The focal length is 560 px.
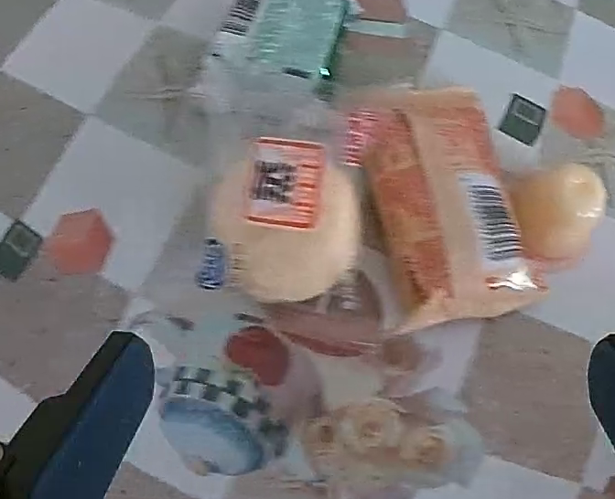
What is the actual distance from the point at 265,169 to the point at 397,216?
5.4cm

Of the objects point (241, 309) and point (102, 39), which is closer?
point (241, 309)

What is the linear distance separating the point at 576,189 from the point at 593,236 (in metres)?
0.045

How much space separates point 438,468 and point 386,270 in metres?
0.083

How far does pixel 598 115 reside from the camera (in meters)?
0.255

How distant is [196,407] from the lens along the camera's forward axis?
0.210 metres

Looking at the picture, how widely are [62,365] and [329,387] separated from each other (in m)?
0.109

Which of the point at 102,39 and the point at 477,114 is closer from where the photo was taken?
the point at 477,114

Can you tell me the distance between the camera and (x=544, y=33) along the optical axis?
27.0 centimetres

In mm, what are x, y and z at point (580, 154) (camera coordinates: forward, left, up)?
(248, -132, 44)

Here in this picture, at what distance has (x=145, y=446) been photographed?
20.5 cm

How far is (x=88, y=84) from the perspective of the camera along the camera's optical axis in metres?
0.252

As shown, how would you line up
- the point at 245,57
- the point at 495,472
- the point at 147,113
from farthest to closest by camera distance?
1. the point at 147,113
2. the point at 245,57
3. the point at 495,472

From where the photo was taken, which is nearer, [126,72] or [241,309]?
[241,309]

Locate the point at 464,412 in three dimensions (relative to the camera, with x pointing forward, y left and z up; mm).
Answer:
(212, -61, -66)

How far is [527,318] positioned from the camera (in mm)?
223

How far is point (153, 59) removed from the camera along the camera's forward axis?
0.258 m

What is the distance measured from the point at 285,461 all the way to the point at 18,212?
0.513 feet

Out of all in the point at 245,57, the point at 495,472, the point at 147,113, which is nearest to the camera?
the point at 495,472

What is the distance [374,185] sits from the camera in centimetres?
22.3

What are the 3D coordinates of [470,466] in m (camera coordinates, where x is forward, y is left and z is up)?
(0.205, -0.062, -0.088)

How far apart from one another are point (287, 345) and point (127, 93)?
0.139 meters

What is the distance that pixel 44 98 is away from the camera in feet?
0.818
